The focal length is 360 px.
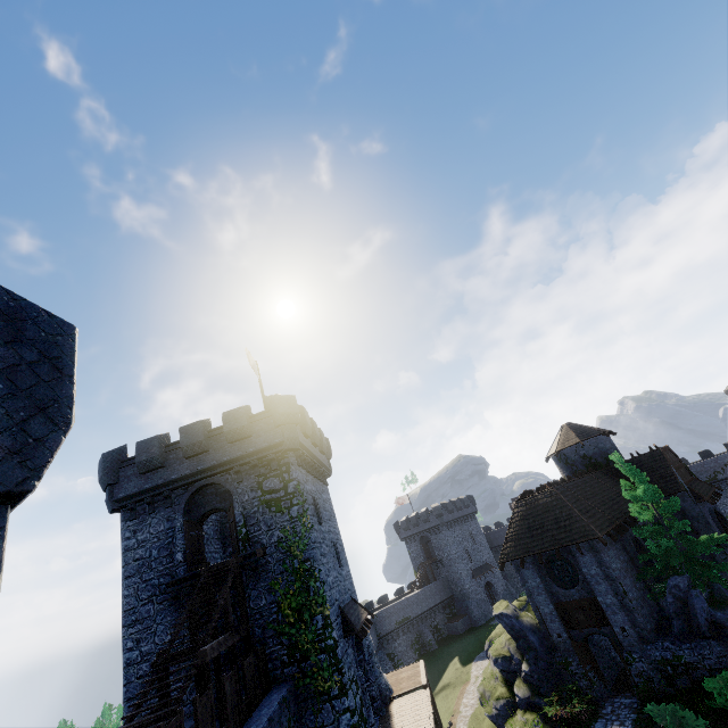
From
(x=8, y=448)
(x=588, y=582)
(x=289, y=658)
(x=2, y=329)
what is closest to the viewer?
(x=8, y=448)

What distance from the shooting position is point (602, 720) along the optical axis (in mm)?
18453

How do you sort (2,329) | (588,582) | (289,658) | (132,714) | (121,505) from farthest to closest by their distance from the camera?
(588,582)
(121,505)
(289,658)
(132,714)
(2,329)

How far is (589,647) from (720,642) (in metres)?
6.55

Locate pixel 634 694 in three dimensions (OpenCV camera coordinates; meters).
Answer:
(14.37, 17.57, 19.36)

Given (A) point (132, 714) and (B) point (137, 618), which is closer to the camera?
(A) point (132, 714)

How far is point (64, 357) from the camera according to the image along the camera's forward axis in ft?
11.9

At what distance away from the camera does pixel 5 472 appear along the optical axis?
2842 millimetres

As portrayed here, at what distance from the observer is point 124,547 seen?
1916cm

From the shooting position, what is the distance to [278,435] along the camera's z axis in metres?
20.5

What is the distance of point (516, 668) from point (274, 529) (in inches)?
710

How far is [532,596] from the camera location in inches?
925

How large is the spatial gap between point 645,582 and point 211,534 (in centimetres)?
2750

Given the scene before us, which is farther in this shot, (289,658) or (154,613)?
(154,613)

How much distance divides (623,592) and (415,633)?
39888 millimetres

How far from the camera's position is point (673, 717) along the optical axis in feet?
51.9

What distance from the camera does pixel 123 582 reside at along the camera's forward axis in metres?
18.5

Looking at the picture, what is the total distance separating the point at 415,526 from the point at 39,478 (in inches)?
2632

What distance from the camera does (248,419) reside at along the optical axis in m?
20.9

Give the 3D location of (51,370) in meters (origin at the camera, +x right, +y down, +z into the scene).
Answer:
(-2.98, 0.06, 3.48)

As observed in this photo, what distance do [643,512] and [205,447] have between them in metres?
26.0

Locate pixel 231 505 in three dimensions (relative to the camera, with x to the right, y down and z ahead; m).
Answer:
(-7.05, 7.53, 19.36)
